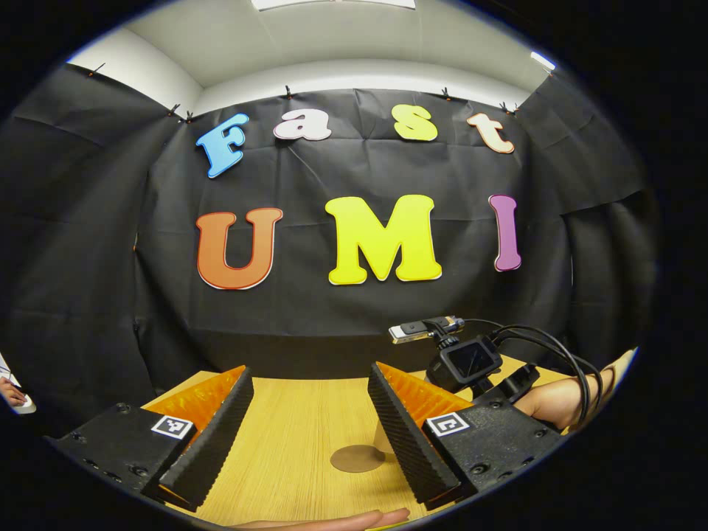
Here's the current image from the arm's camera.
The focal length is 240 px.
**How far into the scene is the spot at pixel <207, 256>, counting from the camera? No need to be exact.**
approx. 61 cm

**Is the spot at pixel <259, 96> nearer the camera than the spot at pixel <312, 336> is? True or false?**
false

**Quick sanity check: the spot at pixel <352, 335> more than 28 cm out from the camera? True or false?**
true

